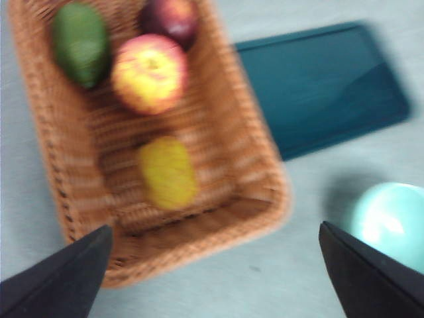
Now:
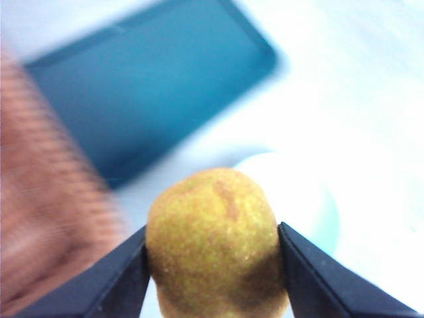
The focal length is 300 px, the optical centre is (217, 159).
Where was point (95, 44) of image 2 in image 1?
[282, 50]
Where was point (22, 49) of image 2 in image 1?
[230, 37]
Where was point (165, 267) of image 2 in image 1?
moved
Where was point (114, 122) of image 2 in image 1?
[279, 114]
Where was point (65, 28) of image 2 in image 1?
[262, 31]
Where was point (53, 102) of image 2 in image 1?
hidden
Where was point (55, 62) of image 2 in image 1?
[250, 55]
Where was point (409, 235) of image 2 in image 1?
out of view
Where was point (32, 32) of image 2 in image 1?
[239, 26]
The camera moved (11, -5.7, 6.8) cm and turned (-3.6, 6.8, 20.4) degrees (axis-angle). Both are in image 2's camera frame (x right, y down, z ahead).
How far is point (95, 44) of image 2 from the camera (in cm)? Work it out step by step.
In image 1: (282, 50)
Lens distortion: small
With the camera's turn undone = (282, 50) rotated by (3.6, -6.8, -20.4) degrees = (202, 20)
Parallax in x = 202 − 95 = 107 px
Pixels from centre = 202 − 217 = -15 px
Depth = (focal length × move right − pixels from centre × move ahead) / parallax = (300 × 11 − (-15) × 6.8) / 107 = (3300 − (-102)) / 107 = 3402 / 107 = 31.8 cm
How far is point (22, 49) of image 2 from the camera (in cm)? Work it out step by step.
In image 1: (230, 37)
Lens distortion: small
With the camera's turn undone = (230, 37) rotated by (3.6, -6.8, -20.4) degrees = (146, 23)
Parallax in x = 146 − 22 = 124 px
Pixels from centre = 146 − 217 = -71 px
Depth = (focal length × move right − pixels from centre × move ahead) / parallax = (300 × 11 − (-71) × 6.8) / 124 = (3300 − (-482.8)) / 124 = 3782.8 / 124 = 30.5 cm
